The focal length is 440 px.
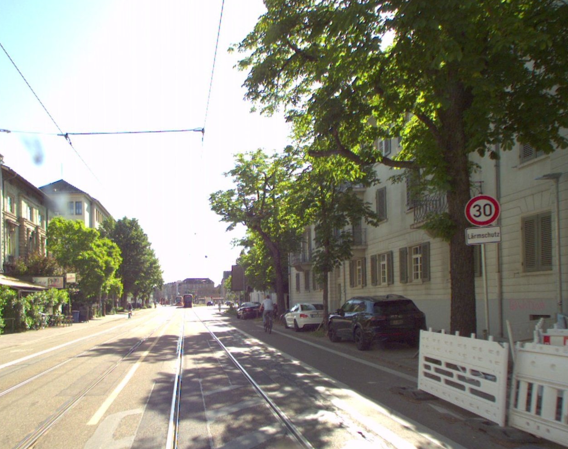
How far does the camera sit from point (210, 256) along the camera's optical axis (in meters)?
46.3

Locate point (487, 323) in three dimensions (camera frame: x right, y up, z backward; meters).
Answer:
(6.79, -3.49, -16.92)

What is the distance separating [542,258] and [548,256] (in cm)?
21

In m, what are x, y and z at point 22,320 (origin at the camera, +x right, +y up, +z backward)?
(-15.38, -5.36, -22.83)

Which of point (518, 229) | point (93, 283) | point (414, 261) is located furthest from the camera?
point (93, 283)

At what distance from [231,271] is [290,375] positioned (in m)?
44.7

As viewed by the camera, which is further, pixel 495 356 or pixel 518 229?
pixel 518 229

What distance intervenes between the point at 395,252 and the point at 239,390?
17.7 metres

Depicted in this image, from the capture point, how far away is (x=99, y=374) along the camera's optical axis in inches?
333

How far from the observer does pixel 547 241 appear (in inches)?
587

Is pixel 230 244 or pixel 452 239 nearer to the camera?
pixel 452 239

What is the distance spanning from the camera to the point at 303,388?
24.6ft

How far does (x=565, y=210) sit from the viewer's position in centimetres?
1401

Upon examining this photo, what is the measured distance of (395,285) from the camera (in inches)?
924

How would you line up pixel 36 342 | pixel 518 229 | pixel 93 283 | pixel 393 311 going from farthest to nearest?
pixel 93 283
pixel 36 342
pixel 518 229
pixel 393 311

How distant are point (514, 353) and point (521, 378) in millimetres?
303

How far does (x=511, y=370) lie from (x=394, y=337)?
7670mm

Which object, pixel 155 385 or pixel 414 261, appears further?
pixel 414 261

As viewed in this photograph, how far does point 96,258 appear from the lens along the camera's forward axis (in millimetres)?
38924

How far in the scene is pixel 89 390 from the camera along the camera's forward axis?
672 cm

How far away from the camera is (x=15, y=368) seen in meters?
9.11

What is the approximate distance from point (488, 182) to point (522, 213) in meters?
2.01

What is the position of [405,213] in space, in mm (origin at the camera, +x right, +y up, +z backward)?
(5383, 347, -22952)
